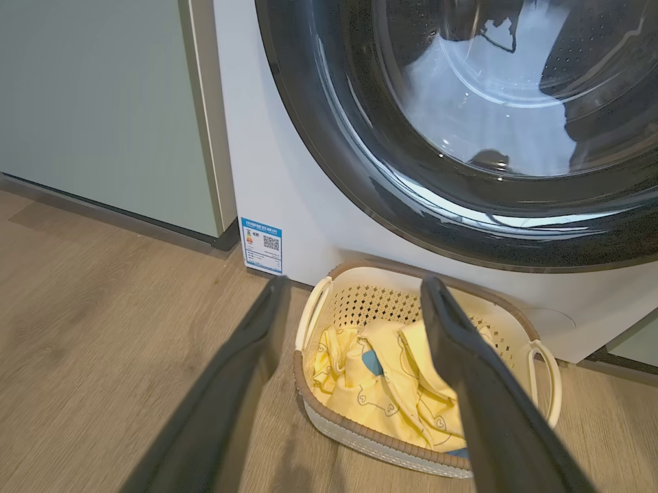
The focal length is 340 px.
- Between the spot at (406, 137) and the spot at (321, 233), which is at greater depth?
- the spot at (321, 233)
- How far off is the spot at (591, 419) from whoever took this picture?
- ~479 mm
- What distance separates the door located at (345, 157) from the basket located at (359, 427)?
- ~268 mm
